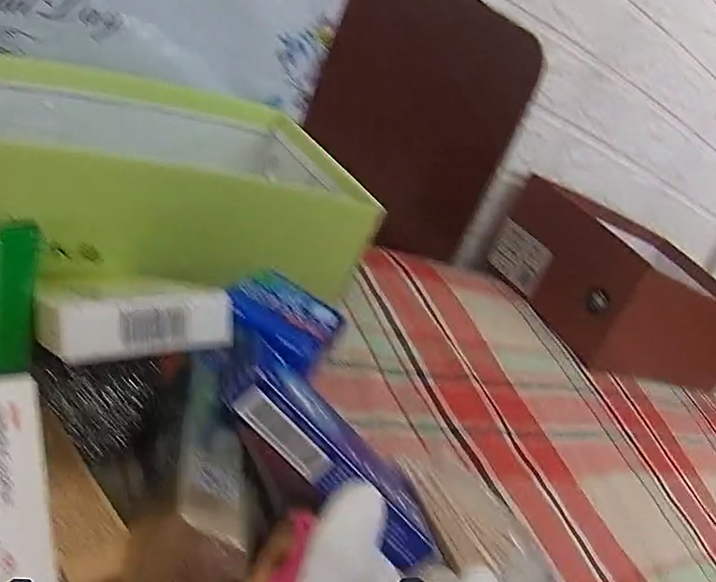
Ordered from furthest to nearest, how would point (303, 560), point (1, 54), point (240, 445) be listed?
point (1, 54)
point (240, 445)
point (303, 560)

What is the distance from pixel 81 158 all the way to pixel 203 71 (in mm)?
202

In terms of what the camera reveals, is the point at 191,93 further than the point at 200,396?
Yes

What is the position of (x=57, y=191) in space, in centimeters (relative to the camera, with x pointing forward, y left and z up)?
(30.5, 13.9, 5.1)

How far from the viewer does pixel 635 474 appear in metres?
0.488

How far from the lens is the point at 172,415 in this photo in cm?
25.0

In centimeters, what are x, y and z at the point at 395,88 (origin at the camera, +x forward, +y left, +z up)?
(55.6, -3.5, 16.7)

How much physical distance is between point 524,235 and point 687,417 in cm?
24.8

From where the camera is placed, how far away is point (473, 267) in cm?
72.4

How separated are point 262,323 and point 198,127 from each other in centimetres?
23.0

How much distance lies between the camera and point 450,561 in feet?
0.972

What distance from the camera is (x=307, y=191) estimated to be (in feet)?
1.225

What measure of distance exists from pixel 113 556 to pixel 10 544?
3.9 cm

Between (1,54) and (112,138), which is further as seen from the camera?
(112,138)

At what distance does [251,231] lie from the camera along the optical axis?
37.2 cm

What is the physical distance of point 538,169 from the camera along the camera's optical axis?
706 millimetres

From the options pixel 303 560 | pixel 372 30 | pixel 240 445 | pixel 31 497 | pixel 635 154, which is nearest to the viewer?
pixel 31 497

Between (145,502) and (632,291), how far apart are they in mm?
472

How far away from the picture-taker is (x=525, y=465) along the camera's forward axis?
425mm

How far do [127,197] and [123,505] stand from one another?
154 millimetres

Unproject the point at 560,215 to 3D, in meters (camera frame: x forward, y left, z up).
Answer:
(0.643, -0.194, 0.076)

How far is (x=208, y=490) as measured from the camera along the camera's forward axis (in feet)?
0.641

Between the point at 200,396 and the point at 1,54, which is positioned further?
the point at 1,54
